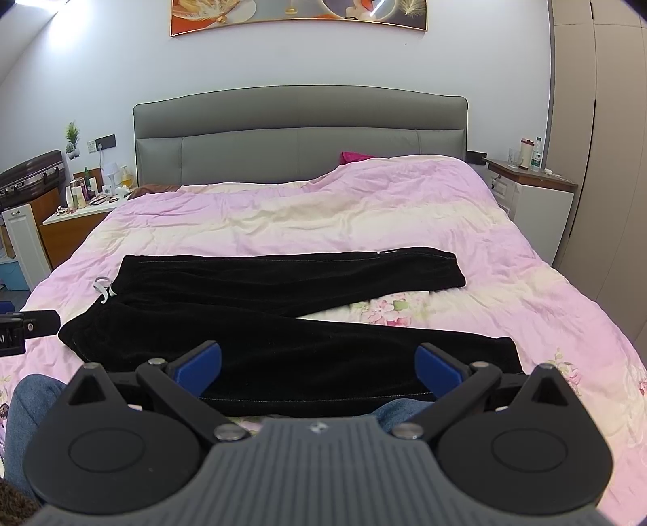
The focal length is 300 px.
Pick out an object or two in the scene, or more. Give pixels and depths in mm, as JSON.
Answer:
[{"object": "drawstring", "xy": [103, 288], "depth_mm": 649}, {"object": "pants", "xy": [283, 320], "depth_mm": 601}]

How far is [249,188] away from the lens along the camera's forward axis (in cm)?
129.8

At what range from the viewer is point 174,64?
128.1 centimetres

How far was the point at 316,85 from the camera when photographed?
1360mm

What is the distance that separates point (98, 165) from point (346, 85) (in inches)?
64.84

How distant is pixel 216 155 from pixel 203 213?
1.701 feet

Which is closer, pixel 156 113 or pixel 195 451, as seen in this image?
pixel 195 451

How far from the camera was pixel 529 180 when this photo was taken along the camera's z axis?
4.541 ft

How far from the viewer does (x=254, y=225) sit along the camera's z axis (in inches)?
36.84

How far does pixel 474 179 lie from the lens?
1.162m

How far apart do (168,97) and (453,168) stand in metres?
1.600

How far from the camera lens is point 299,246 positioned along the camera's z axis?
861mm

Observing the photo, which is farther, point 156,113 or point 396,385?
point 156,113

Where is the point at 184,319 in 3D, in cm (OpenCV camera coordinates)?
(-27.4, 8.8, 56.0)

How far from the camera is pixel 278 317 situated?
0.608 meters

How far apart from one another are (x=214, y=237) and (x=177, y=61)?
1.264 m

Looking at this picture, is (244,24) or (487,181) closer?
(244,24)

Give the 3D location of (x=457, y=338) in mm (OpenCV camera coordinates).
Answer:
(284, 132, 569)
